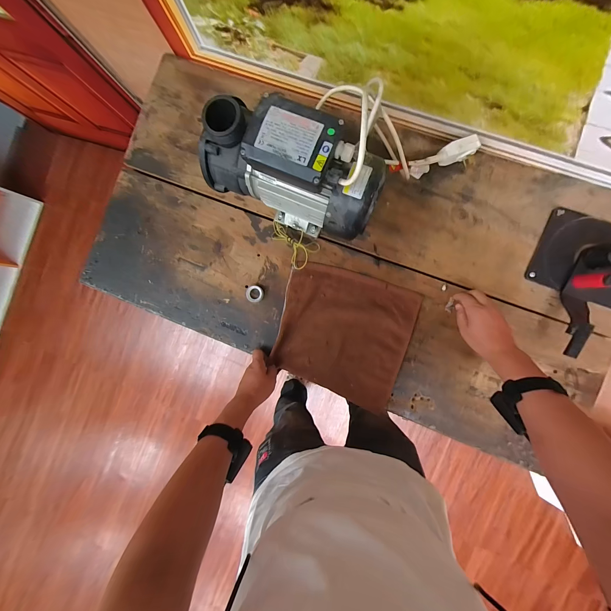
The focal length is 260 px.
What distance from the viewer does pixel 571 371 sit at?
1.734 feet

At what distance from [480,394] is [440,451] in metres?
0.948

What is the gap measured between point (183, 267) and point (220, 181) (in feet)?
0.809

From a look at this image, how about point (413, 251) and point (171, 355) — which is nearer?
point (413, 251)

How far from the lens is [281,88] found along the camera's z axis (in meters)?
0.589

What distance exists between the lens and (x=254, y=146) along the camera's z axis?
347 mm

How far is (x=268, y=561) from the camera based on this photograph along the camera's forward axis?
1.011 feet

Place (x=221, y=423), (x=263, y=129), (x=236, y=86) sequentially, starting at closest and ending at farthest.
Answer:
(x=263, y=129), (x=221, y=423), (x=236, y=86)

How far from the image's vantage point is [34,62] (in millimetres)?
874

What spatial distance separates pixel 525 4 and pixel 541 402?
51.2 cm

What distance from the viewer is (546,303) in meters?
0.539

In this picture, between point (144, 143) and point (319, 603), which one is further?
point (144, 143)

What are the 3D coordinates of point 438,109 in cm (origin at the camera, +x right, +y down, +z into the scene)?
(26.1, -38.4, 50.5)

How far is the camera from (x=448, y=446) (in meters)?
1.280

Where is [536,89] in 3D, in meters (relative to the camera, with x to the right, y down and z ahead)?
(0.362, -0.338, 0.402)

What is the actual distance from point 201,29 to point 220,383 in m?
1.370

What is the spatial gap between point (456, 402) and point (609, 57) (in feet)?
1.896

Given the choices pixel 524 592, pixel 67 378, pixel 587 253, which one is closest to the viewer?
pixel 587 253

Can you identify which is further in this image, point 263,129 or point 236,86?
point 236,86

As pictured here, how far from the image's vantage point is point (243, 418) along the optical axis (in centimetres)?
46.1

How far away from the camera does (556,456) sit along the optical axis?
12.65 inches

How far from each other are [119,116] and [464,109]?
4.174ft

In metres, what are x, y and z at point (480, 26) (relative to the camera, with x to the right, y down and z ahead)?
(0.239, -0.383, 0.352)
